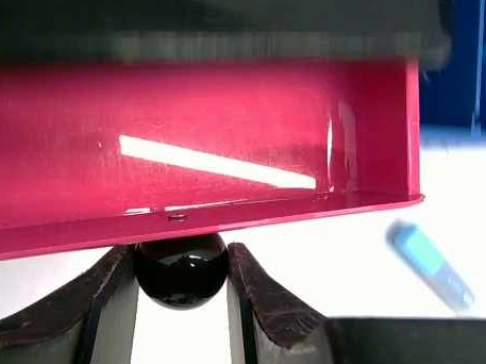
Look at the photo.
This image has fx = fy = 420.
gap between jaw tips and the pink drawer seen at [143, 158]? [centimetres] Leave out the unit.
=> 4
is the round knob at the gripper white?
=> No, it's black.
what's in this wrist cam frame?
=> A black gripper is at a round black knob below a glossy pinkish-red box or drawer, with a white surface underneath and a blurry light blue object off to the right.
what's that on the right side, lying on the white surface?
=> a blurry light blue, elongated object
